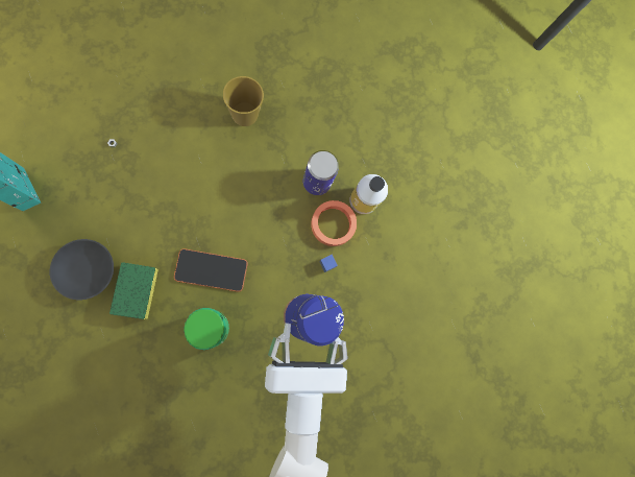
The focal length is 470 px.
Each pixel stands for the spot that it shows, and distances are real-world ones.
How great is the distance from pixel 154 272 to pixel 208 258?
114 millimetres

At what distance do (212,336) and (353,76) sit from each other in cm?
70.3

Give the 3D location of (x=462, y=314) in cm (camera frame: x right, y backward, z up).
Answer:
(33.1, -107.7, -17.4)

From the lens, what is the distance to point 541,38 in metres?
1.193

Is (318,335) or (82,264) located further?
(82,264)

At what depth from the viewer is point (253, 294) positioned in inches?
40.52

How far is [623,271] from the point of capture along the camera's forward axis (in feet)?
3.749

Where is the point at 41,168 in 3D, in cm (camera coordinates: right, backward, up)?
(-60.8, -102.4, 15.4)

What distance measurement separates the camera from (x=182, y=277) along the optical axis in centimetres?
101.0

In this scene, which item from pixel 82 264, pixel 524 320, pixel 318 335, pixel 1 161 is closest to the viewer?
pixel 318 335

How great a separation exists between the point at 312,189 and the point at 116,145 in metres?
0.453

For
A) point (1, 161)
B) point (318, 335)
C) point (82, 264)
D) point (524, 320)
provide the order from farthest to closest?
point (524, 320), point (82, 264), point (1, 161), point (318, 335)

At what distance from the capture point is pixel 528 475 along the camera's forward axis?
3.374 ft

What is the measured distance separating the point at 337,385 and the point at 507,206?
0.630 m

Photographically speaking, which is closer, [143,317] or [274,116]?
[143,317]

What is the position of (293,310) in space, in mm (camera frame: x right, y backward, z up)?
(-41, -801, -123)

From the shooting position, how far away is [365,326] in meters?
1.046

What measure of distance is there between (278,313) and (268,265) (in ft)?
0.355

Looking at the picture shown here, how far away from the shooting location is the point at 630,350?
3.637 ft

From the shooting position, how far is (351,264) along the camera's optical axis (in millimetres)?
1067

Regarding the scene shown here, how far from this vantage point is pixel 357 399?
1015 millimetres

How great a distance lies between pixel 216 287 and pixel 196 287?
44 mm
